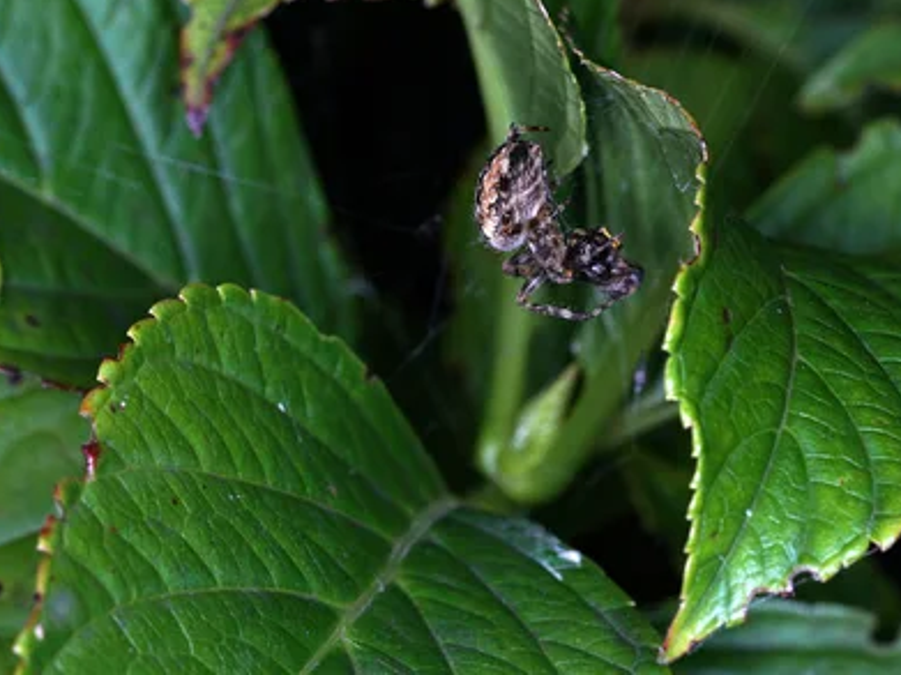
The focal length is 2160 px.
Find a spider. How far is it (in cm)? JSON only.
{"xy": [540, 231], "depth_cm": 21.1}
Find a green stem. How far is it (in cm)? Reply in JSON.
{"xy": [505, 388], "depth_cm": 22.6}
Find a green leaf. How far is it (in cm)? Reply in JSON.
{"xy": [842, 408], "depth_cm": 18.3}
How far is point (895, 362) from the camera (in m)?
0.187
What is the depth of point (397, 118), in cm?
29.4
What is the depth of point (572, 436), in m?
0.219
